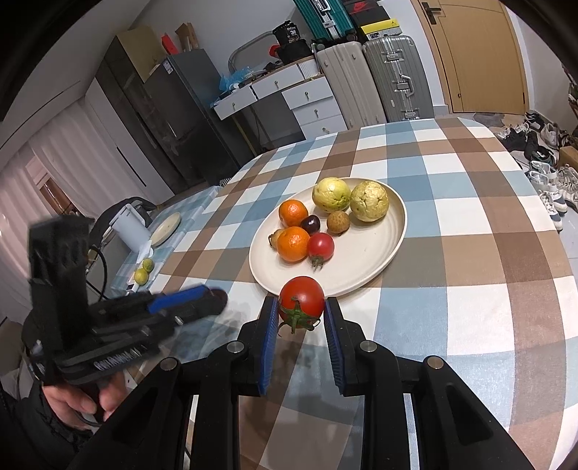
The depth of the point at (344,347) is 76mm.
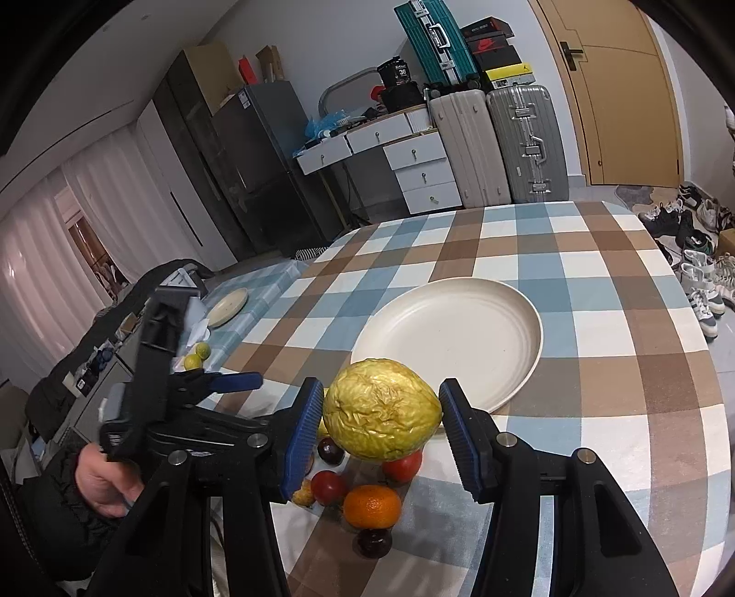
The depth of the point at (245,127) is 1548mm.
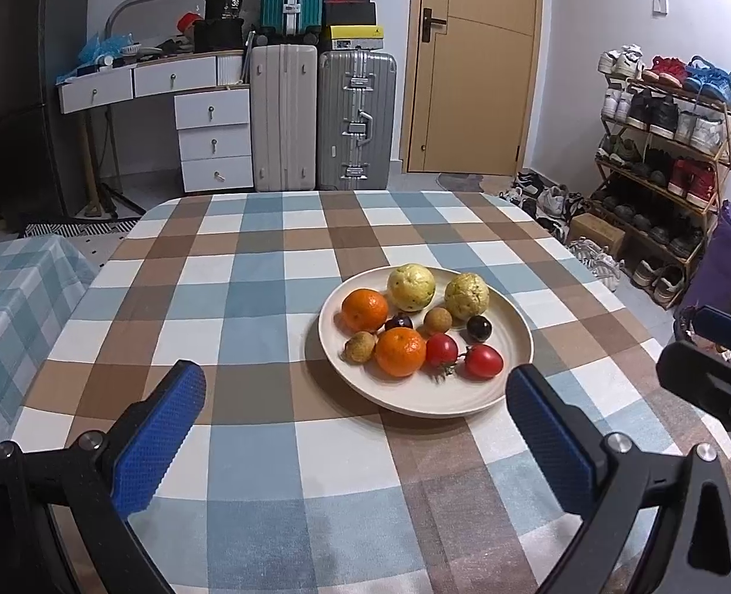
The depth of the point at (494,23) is 1735mm.
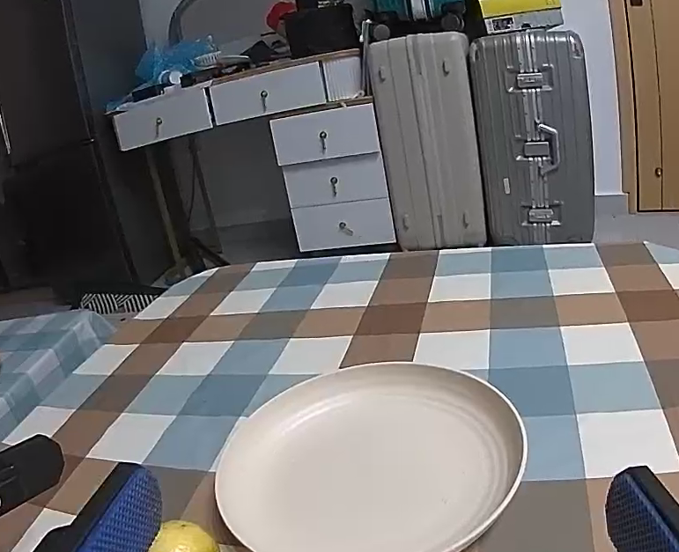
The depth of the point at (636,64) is 1795mm.
